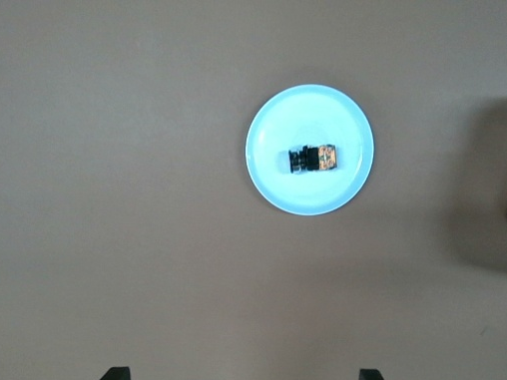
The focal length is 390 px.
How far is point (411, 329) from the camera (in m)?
0.64
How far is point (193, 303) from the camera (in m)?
0.64
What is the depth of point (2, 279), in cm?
64.0
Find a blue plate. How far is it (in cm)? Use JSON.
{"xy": [313, 115], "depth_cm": 56.2}
